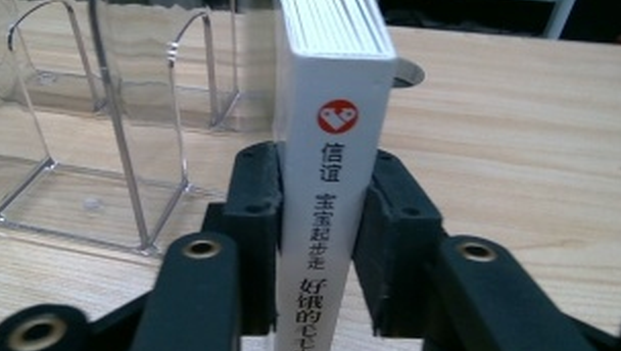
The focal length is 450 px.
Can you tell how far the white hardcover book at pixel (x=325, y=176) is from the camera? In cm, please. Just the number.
7.7

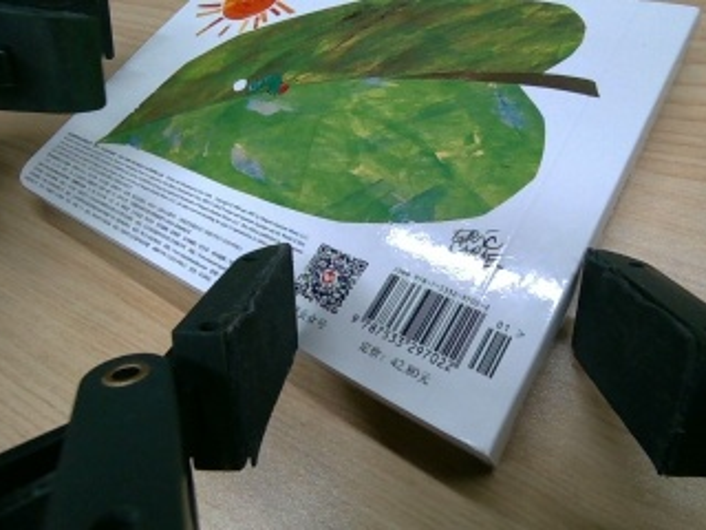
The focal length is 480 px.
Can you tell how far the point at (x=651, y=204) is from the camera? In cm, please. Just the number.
11.5

